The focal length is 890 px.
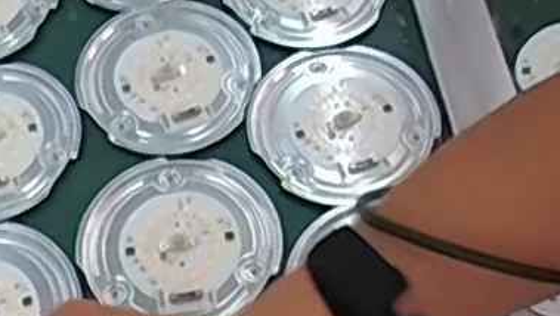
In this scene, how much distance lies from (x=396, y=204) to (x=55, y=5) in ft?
1.020

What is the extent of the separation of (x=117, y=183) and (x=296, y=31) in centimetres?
14.6

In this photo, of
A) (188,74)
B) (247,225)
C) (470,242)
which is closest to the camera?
(470,242)

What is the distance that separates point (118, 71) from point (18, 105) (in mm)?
62

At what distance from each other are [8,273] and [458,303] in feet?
0.815

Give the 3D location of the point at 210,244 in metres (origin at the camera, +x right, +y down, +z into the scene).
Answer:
(-0.037, 0.046, 0.473)

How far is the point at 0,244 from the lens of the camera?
473 mm

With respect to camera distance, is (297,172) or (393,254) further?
(297,172)

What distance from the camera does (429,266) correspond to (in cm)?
31.9

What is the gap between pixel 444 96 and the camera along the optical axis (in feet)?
1.720

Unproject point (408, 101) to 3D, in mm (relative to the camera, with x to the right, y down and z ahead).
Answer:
(74, -33, 521)

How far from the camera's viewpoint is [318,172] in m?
0.498

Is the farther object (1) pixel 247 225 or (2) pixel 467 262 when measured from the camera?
(1) pixel 247 225

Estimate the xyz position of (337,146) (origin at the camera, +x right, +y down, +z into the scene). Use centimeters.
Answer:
(3.2, -0.6, 50.5)

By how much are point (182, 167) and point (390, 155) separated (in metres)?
0.117

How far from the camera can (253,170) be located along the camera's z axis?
0.499 m

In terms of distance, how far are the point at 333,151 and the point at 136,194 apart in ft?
0.368

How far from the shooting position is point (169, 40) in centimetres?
54.0

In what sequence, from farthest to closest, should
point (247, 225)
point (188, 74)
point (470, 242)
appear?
point (188, 74)
point (247, 225)
point (470, 242)

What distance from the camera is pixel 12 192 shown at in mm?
489

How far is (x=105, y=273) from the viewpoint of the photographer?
466 millimetres

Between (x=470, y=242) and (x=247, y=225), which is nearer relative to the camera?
(x=470, y=242)

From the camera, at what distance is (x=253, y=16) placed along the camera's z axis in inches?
21.73
